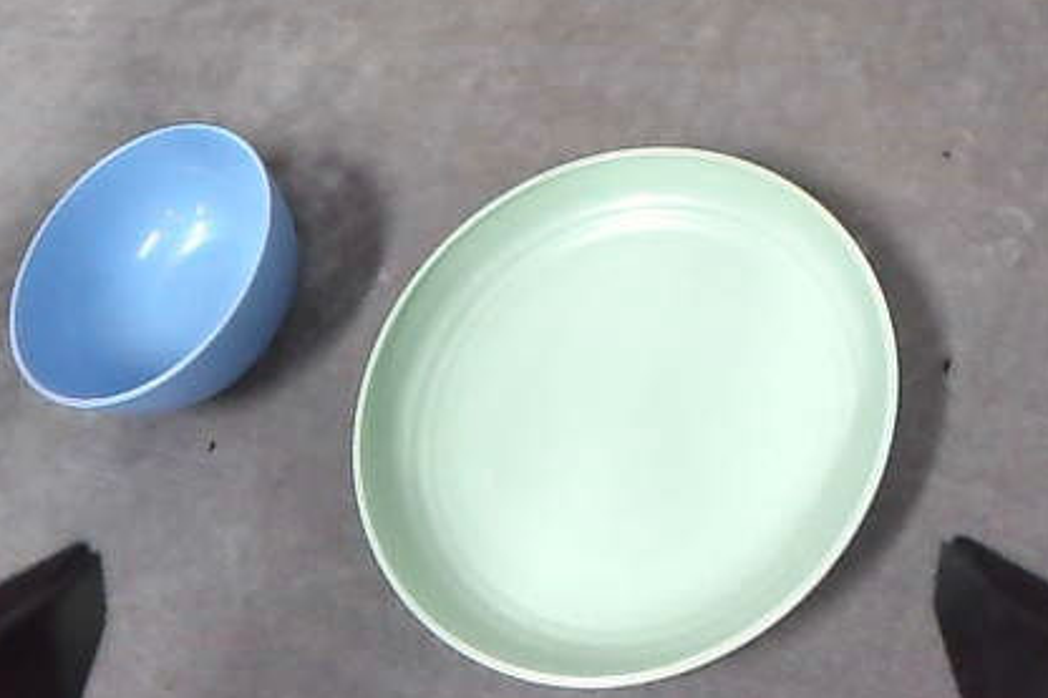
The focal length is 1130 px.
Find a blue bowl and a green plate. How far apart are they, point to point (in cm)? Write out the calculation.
Blue bowl: pixel (154, 288), depth ~ 53.2 cm
Green plate: pixel (626, 422), depth ~ 40.7 cm
Difference in the image plane ~ 21.5 cm
Depth difference = 53.2 - 40.7 = 12.5 cm
Total distance = sqrt(difference in the image plane**2 + depth difference**2) = sqrt(21.5**2 + 12.5**2) = 24.9 cm
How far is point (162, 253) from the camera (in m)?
0.536
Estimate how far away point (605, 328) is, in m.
0.427
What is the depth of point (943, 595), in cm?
12.2
